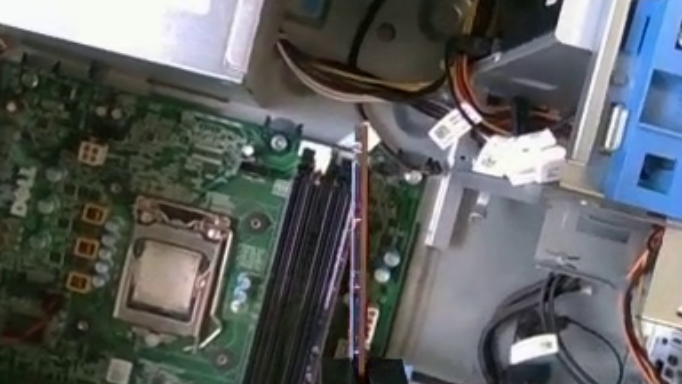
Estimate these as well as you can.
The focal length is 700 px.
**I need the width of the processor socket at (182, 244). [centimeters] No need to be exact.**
5

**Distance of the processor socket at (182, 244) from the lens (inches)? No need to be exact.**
14

